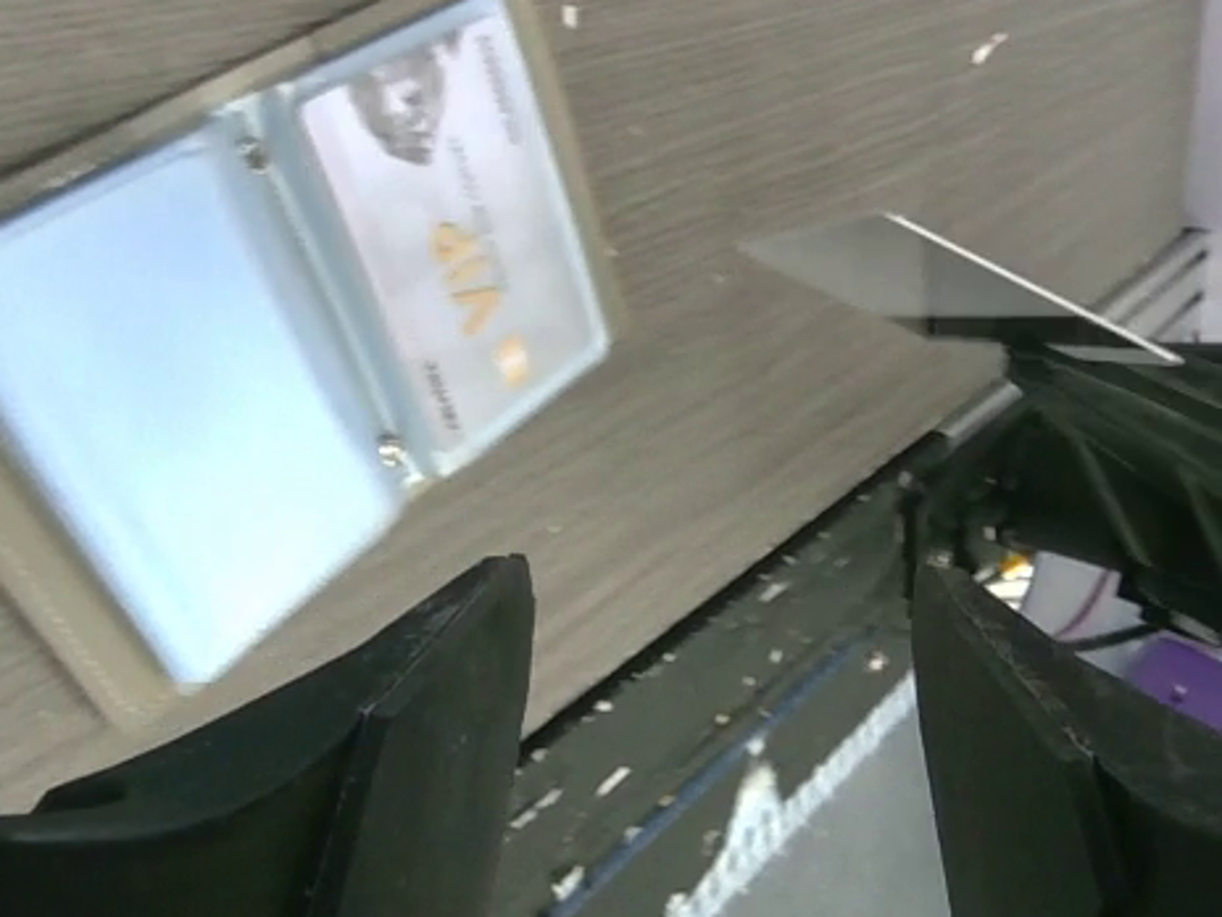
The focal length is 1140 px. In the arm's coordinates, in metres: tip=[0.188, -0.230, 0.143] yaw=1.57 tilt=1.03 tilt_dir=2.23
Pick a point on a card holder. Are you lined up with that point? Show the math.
Card holder: pixel (230, 325)
Going straight down, the gripper lands at: (222, 412)
Gap right in the picture ≈ 0.004 m
Gap up in the picture ≈ 0.016 m
Picture right, in the arm's axes = (cos(yaw), sin(yaw)) = (cos(1.57), sin(1.57)) = (0.001, 1.000)
Picture up, in the arm's axes = (-sin(yaw), cos(yaw)) = (-1.000, 0.001)
Move = gap right * picture right + gap up * picture up = 0.004 * (0.001, 1.000) + 0.016 * (-1.000, 0.001) = (-0.016, 0.004) m
New position = tip + move = (0.188, -0.230) + (-0.016, 0.004) = (0.172, -0.226) m
Length of the move = sqrt((-0.016)^2 + 0.004^2) = 0.016 m
Lined up (within 0.02 m)? 0.016 < 0.02, so yes
